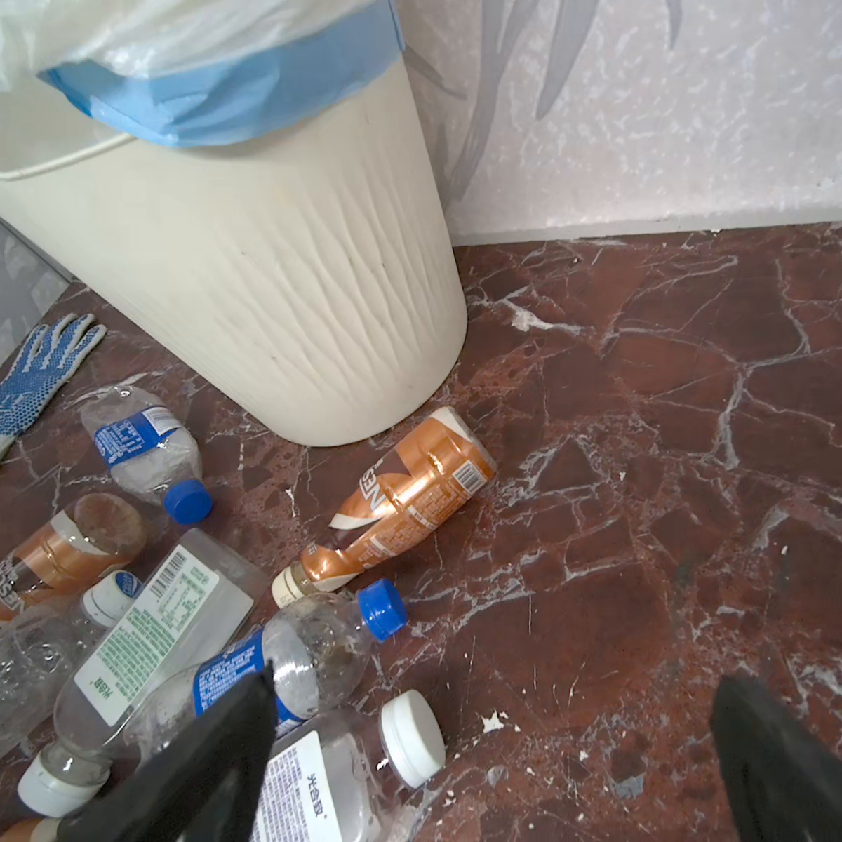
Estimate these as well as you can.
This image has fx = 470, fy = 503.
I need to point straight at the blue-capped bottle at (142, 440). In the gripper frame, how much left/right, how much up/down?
left: 0.290 meters / down: 0.106 meters
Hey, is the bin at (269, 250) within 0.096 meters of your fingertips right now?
no
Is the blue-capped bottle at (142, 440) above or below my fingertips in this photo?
above
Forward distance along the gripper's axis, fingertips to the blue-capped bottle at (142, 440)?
roughly 0.298 meters
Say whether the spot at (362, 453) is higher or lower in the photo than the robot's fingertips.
higher
